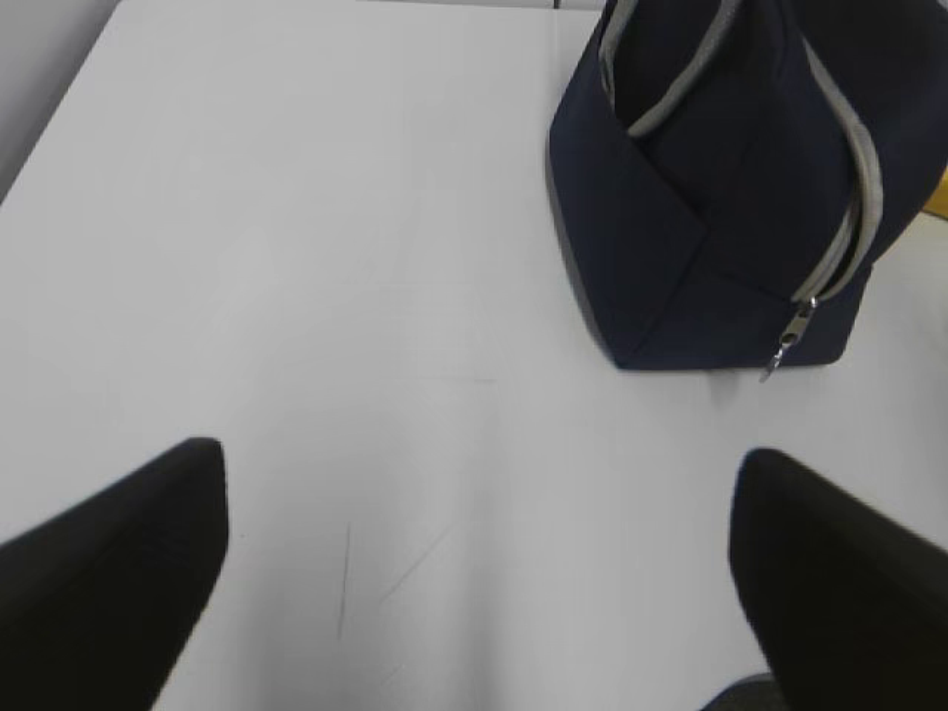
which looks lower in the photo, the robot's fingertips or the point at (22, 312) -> The robot's fingertips.
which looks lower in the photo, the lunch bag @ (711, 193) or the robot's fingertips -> The robot's fingertips.
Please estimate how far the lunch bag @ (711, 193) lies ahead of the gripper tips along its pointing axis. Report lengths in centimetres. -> 19.3cm.
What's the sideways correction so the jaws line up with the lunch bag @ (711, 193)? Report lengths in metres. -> Right: 0.092m.
